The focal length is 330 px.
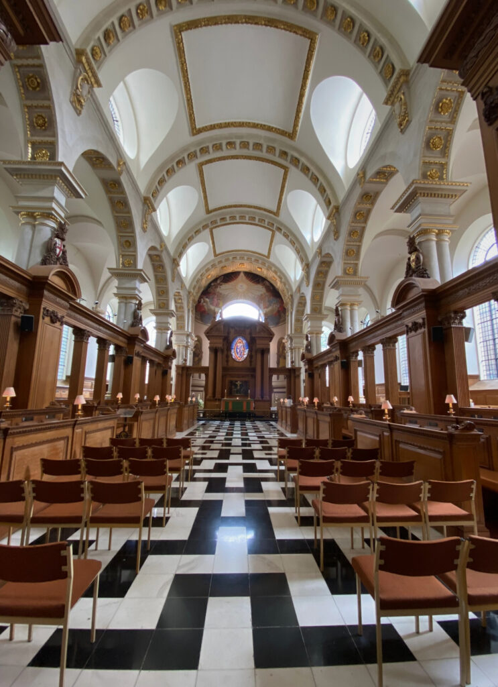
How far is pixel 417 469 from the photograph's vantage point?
448 centimetres

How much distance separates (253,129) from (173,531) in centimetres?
1465

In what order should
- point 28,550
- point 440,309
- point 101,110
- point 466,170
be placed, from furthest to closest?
point 466,170, point 101,110, point 440,309, point 28,550

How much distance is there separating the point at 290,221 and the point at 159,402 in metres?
12.0

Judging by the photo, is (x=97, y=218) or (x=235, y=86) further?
(x=97, y=218)

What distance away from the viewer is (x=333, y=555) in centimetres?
321

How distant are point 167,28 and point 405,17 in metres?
6.03

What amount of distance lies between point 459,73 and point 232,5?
28.4ft

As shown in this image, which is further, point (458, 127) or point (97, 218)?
point (97, 218)

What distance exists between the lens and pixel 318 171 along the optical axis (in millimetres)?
13367

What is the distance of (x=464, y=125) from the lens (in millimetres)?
7812

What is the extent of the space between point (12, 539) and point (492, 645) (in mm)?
4240

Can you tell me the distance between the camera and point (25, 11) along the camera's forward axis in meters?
3.54

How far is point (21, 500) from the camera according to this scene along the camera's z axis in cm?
269

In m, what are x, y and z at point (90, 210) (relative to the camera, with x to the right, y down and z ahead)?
(-6.73, -5.61, 14.18)

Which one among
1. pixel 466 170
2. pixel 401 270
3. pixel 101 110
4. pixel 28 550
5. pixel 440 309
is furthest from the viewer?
pixel 401 270

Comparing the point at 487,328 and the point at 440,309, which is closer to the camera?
the point at 440,309

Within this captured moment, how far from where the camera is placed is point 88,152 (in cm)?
933

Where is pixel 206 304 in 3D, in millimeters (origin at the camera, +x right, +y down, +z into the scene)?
(-3714, -3390, 29453)

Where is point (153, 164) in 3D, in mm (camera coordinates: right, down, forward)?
(-3584, -6727, 12609)

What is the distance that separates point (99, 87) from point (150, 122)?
398 cm

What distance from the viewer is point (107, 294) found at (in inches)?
830

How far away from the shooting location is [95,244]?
17.2 m
